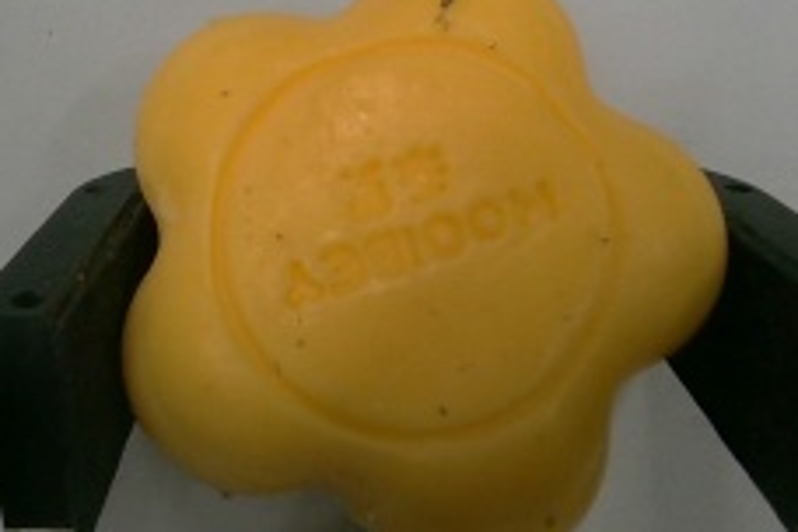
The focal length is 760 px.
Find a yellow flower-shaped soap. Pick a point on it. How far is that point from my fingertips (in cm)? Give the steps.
Where the fingertips would meet: at (390, 222), depth ≈ 11.4 cm
Yellow flower-shaped soap: at (442, 253), depth ≈ 6.5 cm
Ahead = object depth - fingertip depth = 6.5 - 11.4 = -4.9 cm
Right of the fingertips ≈ 0.0 cm
Down from the fingertips ≈ 0.0 cm
Total distance = √(ahead² + right² + down²) = √((-4.9)² + 0.0² + 0.0²) = 4.9 cm
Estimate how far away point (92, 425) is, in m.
0.072
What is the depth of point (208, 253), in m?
0.068
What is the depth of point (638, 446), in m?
0.101
